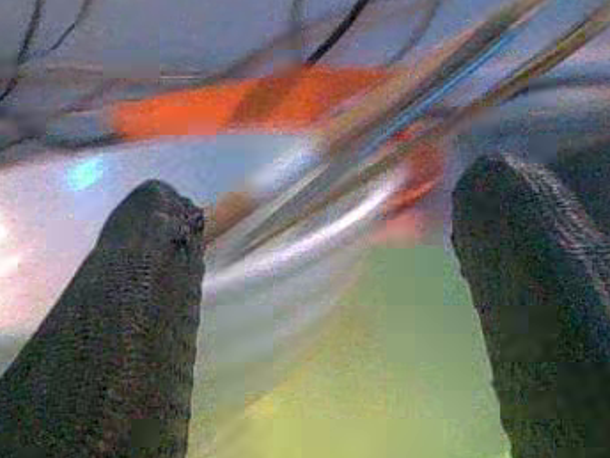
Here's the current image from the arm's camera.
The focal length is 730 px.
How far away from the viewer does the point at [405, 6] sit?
0.550 meters
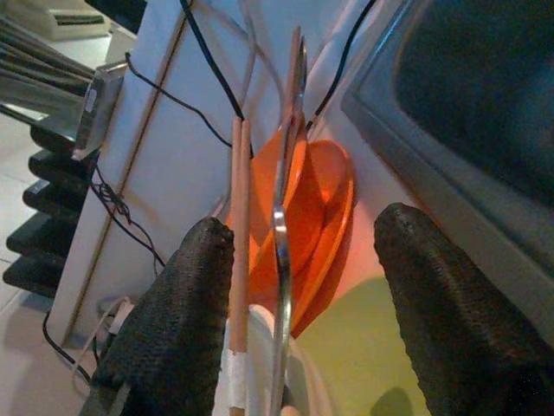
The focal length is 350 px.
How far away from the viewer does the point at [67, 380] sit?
0.620 meters
